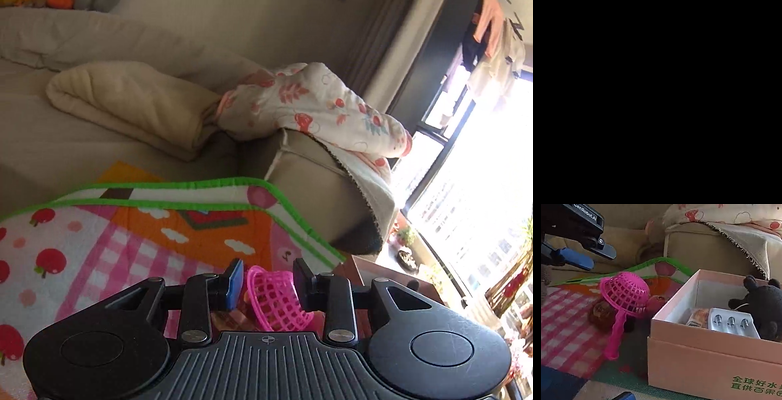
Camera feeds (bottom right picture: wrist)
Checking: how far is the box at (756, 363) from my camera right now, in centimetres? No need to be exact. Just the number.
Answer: 18
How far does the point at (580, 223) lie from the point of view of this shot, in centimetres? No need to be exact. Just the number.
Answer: 23
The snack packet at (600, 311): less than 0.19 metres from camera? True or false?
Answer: false
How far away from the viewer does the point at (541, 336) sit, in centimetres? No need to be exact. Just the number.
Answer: 30
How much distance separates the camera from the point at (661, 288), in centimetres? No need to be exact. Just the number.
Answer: 48
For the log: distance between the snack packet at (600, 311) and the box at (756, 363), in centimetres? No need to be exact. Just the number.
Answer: 23
